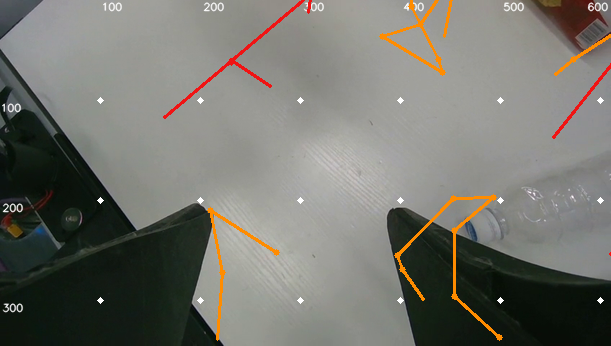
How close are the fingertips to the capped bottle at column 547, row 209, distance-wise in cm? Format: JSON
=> {"value_cm": 25.9}
